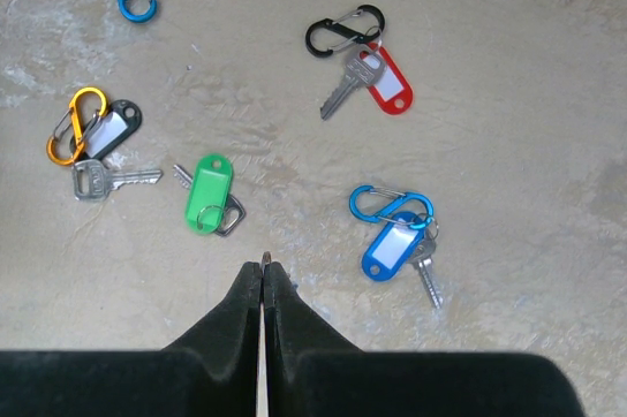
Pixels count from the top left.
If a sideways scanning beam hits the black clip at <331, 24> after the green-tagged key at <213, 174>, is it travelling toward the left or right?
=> right
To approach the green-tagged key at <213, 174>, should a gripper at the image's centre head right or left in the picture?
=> left
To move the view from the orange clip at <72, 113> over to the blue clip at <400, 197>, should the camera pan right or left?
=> right
